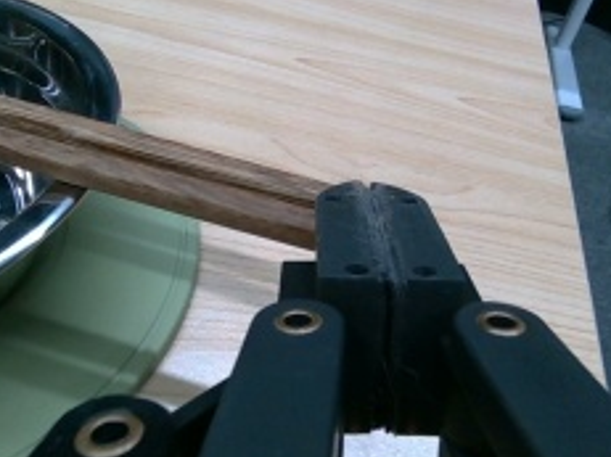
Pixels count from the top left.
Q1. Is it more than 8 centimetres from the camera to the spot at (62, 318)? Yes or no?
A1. yes

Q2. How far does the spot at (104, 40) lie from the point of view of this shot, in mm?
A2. approx. 257 millimetres

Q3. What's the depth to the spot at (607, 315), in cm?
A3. approx. 101.6 centimetres

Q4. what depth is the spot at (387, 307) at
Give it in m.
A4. approx. 0.079 metres

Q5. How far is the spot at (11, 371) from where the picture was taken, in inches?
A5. approx. 5.5 inches

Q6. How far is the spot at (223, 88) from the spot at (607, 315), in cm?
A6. approx. 98.7 centimetres

